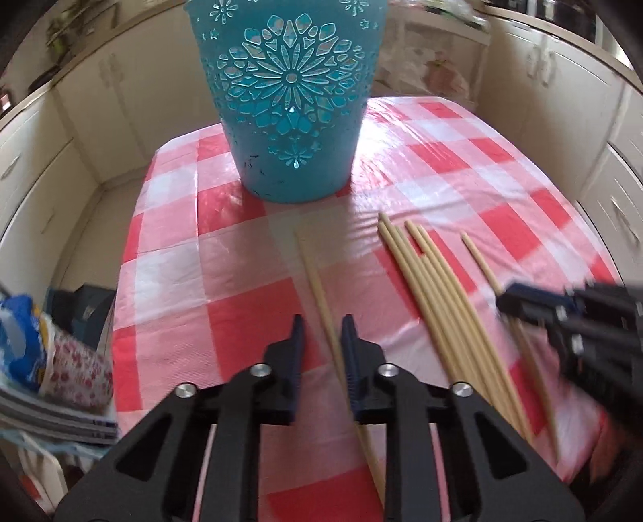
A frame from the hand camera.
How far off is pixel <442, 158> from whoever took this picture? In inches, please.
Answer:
Pixel <442, 158> sits about 8.9 inches away.
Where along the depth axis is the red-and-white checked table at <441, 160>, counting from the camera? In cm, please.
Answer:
The depth is 22.3 centimetres.
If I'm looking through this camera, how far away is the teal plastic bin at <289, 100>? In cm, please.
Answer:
Roughly 11.3 centimetres.
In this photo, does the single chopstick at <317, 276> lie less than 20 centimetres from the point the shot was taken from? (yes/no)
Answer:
Yes
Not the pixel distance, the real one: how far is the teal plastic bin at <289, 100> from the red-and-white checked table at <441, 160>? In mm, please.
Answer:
Somewhere around 182 millimetres.
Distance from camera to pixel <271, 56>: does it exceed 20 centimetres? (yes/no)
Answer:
No
